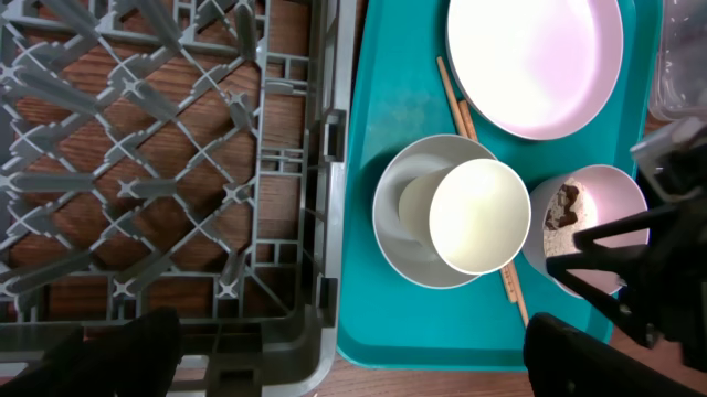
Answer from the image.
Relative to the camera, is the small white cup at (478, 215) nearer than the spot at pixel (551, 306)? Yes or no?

yes

